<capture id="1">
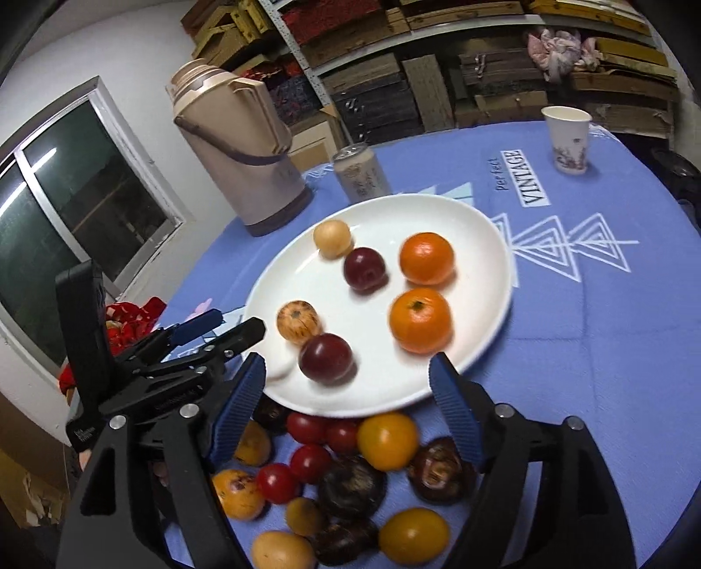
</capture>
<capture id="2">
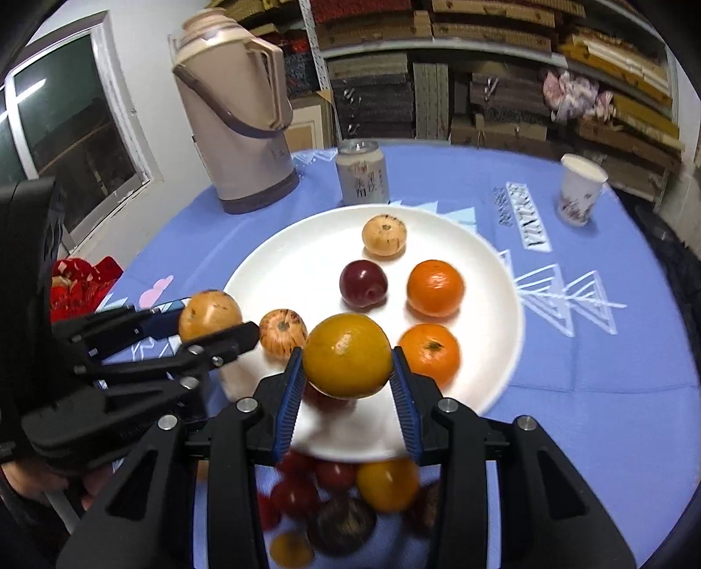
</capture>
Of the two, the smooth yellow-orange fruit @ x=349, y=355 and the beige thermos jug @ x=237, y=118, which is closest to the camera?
In this photo, of the smooth yellow-orange fruit @ x=349, y=355 and the beige thermos jug @ x=237, y=118, the one closer to the camera is the smooth yellow-orange fruit.
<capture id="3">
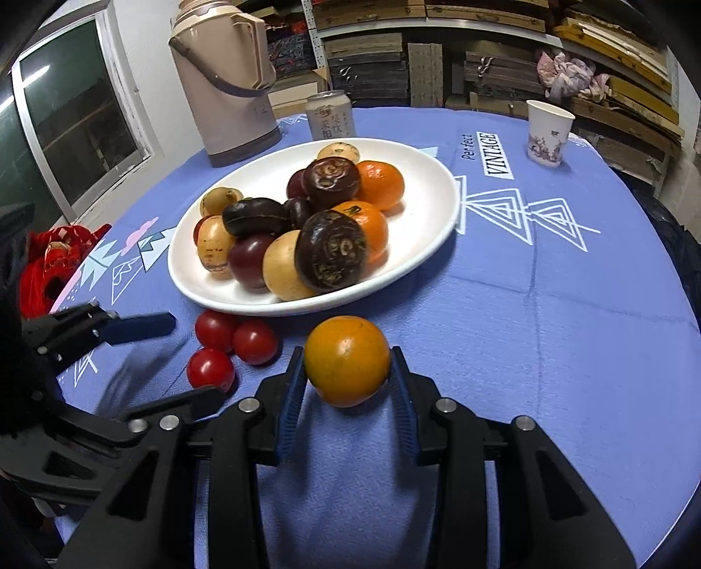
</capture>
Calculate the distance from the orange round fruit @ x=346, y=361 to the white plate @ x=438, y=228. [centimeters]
From the orange round fruit @ x=346, y=361 to the white plate @ x=438, y=228 it is 11.5 cm.
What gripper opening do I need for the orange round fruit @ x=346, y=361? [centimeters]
The orange round fruit @ x=346, y=361 is roughly 3.6 cm across.
